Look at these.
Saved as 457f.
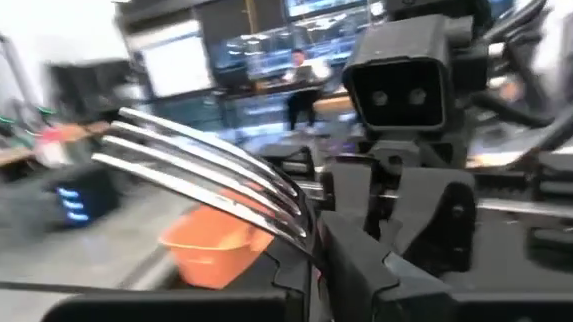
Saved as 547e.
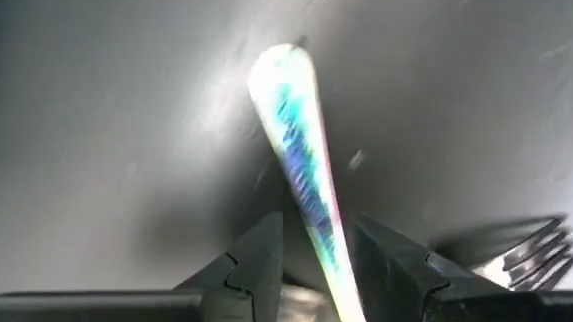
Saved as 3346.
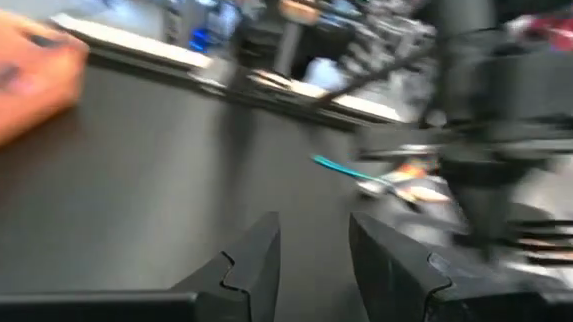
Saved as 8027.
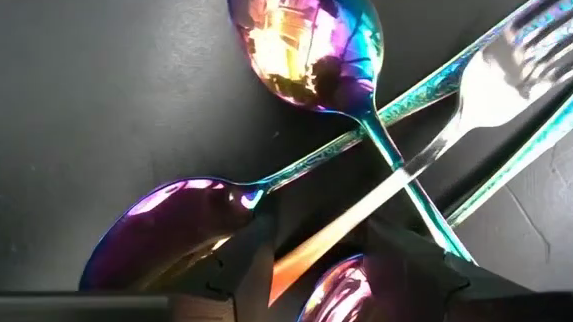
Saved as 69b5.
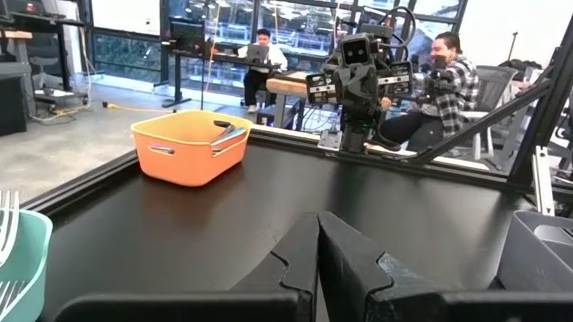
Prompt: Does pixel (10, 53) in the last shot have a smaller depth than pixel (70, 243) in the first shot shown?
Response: No.

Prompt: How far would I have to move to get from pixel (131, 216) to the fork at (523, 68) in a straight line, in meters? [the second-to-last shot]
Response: Around 0.13 meters.

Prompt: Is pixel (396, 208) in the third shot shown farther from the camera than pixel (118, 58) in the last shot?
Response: No.

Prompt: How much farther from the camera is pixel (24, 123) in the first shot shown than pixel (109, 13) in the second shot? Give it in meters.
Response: 2.89 meters.

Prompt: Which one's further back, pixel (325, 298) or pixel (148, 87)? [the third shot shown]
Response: Pixel (148, 87).

